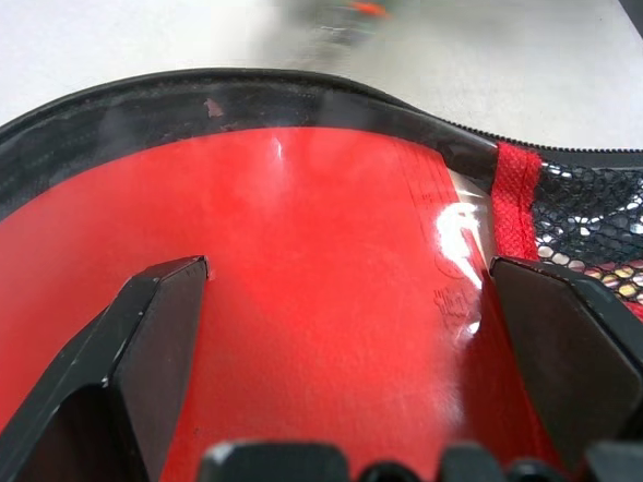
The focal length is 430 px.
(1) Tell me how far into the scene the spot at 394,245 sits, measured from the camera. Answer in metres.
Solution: Roughly 0.113m.
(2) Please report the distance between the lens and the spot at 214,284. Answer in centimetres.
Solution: Estimated at 10.5cm.
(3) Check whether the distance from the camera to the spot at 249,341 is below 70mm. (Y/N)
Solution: N
